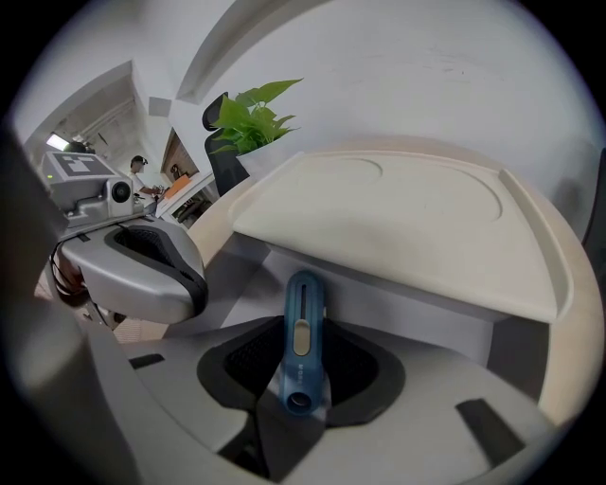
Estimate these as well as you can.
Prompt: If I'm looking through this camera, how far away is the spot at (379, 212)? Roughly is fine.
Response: approx. 0.08 m

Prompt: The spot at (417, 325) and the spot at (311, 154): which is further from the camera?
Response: the spot at (311, 154)

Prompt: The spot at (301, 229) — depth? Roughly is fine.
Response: approx. 0.09 m

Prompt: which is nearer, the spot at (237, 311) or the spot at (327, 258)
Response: the spot at (327, 258)

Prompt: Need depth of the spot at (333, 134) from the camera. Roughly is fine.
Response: approx. 0.54 m

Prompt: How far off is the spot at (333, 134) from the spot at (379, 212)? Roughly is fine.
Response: approx. 0.66 m

